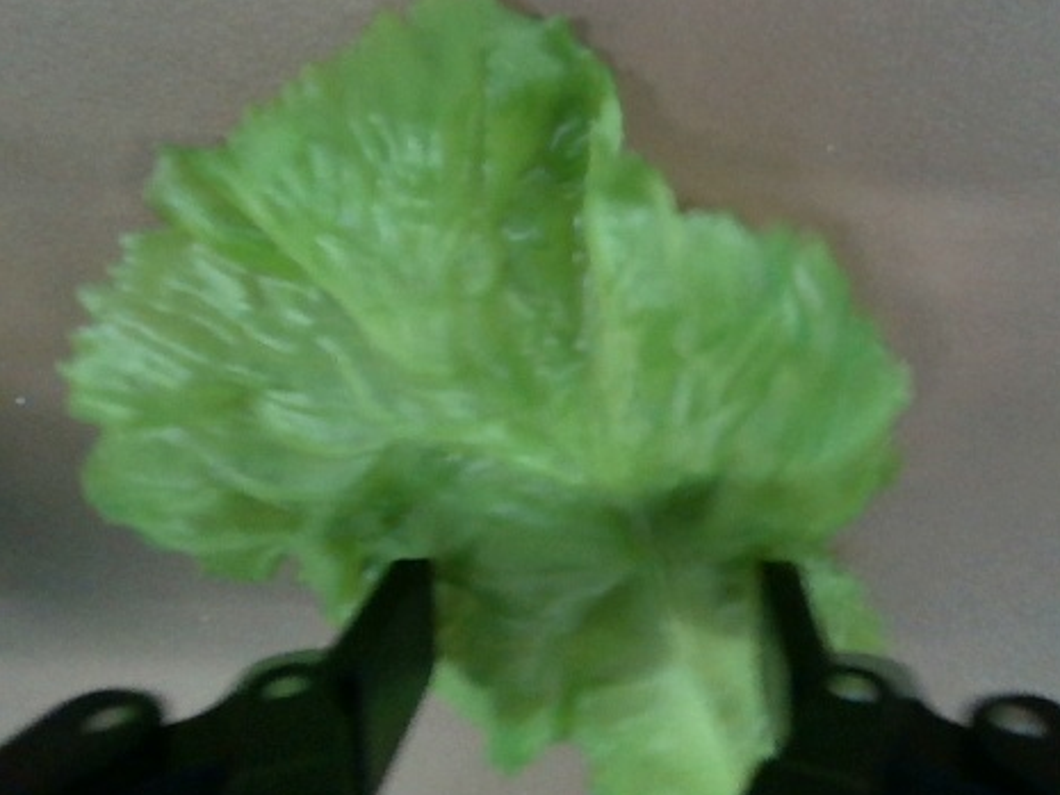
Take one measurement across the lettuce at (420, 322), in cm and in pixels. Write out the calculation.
Physical size: about 13.4 cm
Endpoints: (161, 160), (862, 599)
Size in pixels = sqrt((862 - 161)^2 + (599 - 160)^2) = 827 px
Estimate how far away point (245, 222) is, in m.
0.121
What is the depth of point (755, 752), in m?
0.149
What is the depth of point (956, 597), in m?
0.163
